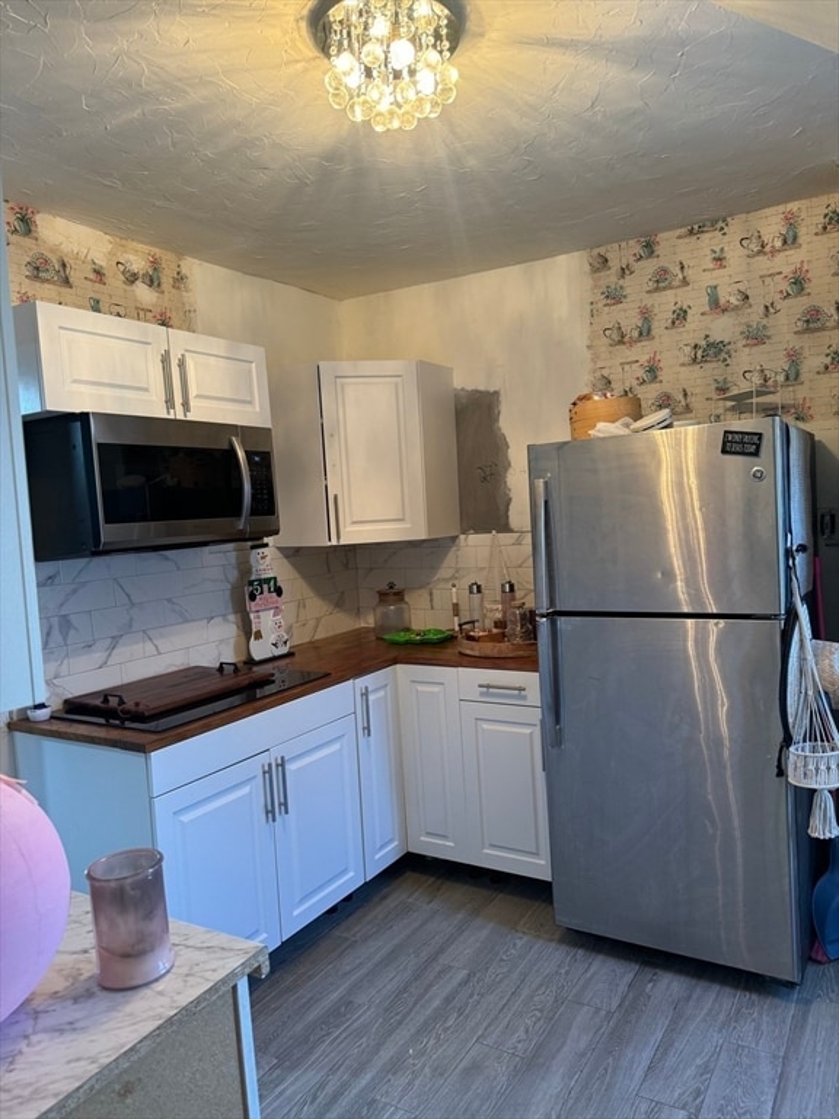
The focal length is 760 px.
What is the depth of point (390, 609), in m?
3.512
